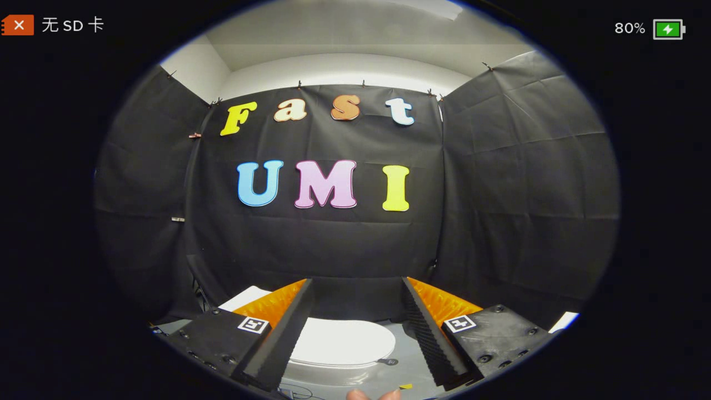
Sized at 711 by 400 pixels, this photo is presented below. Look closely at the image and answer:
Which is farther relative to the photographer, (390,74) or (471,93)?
(390,74)

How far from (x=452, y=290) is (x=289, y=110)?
179.2 centimetres

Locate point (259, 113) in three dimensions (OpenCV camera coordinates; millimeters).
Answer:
(-787, -801, 1045)

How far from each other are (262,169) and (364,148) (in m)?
0.680

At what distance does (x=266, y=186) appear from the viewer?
102.1 centimetres

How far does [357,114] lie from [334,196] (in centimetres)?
68.0

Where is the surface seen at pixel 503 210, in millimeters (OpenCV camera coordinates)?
(678, 40, 644)

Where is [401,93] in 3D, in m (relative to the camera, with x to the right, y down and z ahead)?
(0.320, -0.989, 1.126)

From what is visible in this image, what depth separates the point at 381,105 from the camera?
1.107 meters

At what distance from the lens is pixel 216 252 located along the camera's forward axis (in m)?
0.943

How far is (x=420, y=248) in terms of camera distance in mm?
1058

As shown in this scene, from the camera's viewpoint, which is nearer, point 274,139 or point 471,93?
point 471,93

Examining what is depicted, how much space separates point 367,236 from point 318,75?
1548mm

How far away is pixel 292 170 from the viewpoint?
104.6 cm

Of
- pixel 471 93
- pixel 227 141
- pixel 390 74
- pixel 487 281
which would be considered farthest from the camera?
pixel 390 74

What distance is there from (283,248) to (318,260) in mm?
240

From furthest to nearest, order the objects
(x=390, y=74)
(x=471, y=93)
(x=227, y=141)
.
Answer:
(x=390, y=74)
(x=227, y=141)
(x=471, y=93)

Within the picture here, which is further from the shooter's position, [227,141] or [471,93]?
[227,141]

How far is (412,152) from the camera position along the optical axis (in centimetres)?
108.9

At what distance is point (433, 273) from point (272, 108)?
1.822 meters

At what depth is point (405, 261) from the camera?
1054mm

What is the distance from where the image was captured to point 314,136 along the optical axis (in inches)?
42.17

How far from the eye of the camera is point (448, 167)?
1.041 metres
